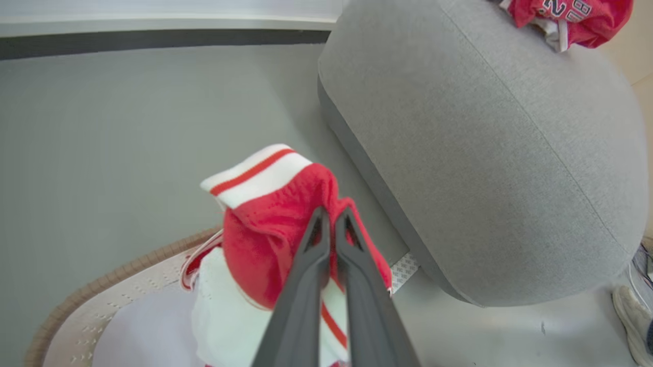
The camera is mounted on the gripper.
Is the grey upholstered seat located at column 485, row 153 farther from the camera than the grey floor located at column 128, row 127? No
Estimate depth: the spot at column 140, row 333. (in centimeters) 27.1 centimeters
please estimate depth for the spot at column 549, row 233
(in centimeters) 29.8 centimeters
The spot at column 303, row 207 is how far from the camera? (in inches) 4.3 inches
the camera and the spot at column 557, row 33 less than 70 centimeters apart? Yes
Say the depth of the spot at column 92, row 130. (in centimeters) 40.0 centimeters
